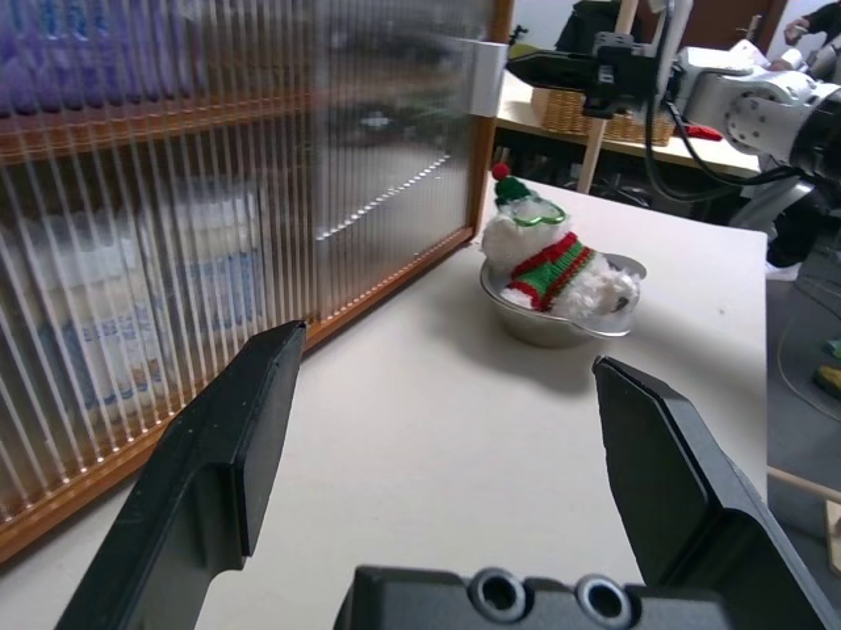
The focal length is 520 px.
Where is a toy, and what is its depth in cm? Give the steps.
Location: (561, 278)
Endpoints: (507, 300), (572, 227)
Apparent span = √((572 - 507)² + (300 - 227)²) = 98 px
Actual span ≈ 7.5 cm
Distance from the camera = focal length · actual span / apparent span = 520 · 7.5 / 98 = 39.8 cm
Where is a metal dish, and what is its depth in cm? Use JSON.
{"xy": [539, 328], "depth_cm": 36.9}
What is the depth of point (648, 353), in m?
0.40
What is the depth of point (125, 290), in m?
0.21
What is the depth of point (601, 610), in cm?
6.0
